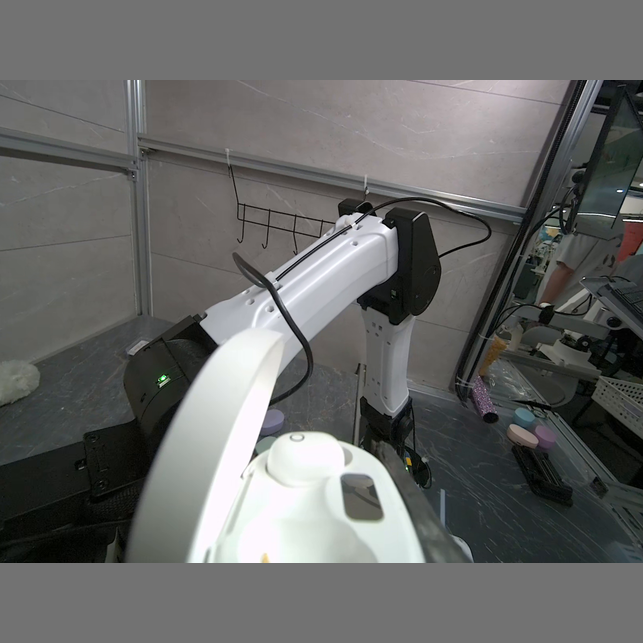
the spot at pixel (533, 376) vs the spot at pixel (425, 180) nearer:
The spot at pixel (425, 180).
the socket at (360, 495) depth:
2.6 inches.
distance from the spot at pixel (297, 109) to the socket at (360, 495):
30.5 inches.
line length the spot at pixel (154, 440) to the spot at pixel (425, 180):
27.9 inches.
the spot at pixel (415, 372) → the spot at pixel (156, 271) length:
34.2 inches.
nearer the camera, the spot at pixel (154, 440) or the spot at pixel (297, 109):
The spot at pixel (154, 440).
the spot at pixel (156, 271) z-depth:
33.9 inches.
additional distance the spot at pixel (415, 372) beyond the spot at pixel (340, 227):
22.2 inches.
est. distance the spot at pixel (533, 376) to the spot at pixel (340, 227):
48.9 inches.
